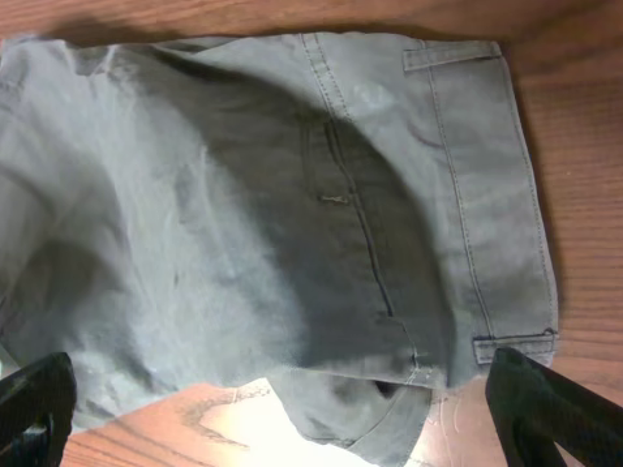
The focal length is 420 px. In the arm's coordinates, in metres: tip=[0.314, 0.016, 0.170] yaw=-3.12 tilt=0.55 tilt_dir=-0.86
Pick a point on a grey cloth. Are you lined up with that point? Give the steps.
Grey cloth: at (227, 211)
Going straight down, the gripper lands at: (351, 314)
Error right in the image ≈ -0.054 m
Error up in the image ≈ 0.041 m
Image right, in the arm's axes = (cos(yaw), sin(yaw)) = (cos(-3.12), sin(-3.12)) = (-1.000, -0.022)
Image up, in the arm's axes = (-sin(yaw), cos(yaw)) = (0.022, -1.000)
Move = error right · image right + error up · image up = -0.054 · (-1.000, -0.022) + 0.041 · (0.022, -1.000) = (0.055, -0.040) m
Target = tip + move = (0.314, 0.016) + (0.055, -0.040) = (0.369, -0.024) m
Distance to move = √(0.055² + (-0.040)²) = 0.068 m
Lined up (within 0.02 m)? 0.068 ≥ 0.02, so no
